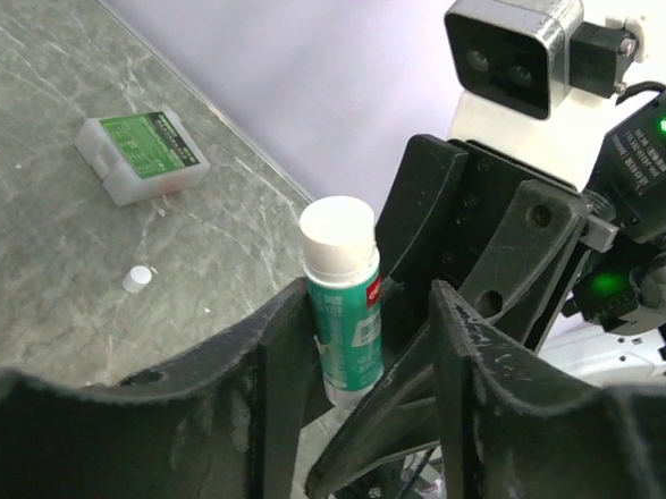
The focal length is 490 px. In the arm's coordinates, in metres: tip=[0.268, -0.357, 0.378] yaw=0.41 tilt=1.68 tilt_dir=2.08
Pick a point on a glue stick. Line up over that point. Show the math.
Glue stick: pixel (342, 258)
Going straight down, the gripper lands: below the image
Offset right in the image ≈ -0.025 m
Offset up in the image ≈ -0.017 m, after correcting for the viewing angle (in raw pixels, the point is above the landing spot)
Image right, in the arm's axes = (cos(yaw), sin(yaw)) = (cos(0.41), sin(0.41)) = (0.917, 0.399)
Image up, in the arm's axes = (-sin(yaw), cos(yaw)) = (-0.399, 0.917)
Move = offset right × image right + offset up × image up = -0.025 × (0.917, 0.399) + (-0.017) × (-0.399, 0.917) = (-0.016, -0.026) m
Target = tip + move = (0.268, -0.357) + (-0.016, -0.026) = (0.252, -0.383) m
Distance to move = √((-0.016)² + (-0.026)²) = 0.031 m
Lined up before the move (within 0.02 m)? 0.031 ≥ 0.02, so no
